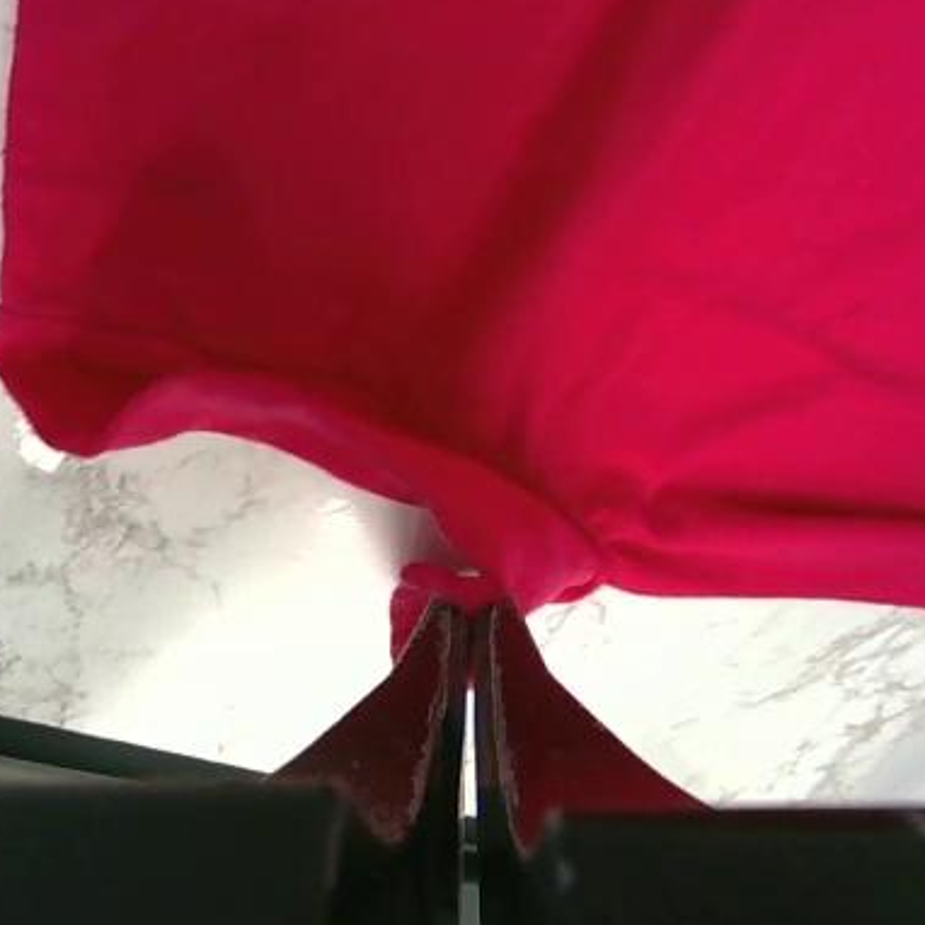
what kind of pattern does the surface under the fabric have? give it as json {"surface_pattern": "white marble look with grey veins"}
How much do the fingers need to go left or right to get in line with the cloth seen at (662, 223), in cm? 4.9 centimetres right
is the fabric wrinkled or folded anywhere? yes, it has some folds
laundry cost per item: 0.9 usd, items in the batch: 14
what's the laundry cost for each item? it costs 0.9 usd per item.
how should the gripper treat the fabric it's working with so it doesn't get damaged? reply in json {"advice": "pinch the edge firmly but gently, and move slowly so it doesn't snag or bunch up"}
Given the gripper's current pointing direction, how far ahead of the fingertips is the cloth seen at (662, 223), in cm? 12.8 centimetres
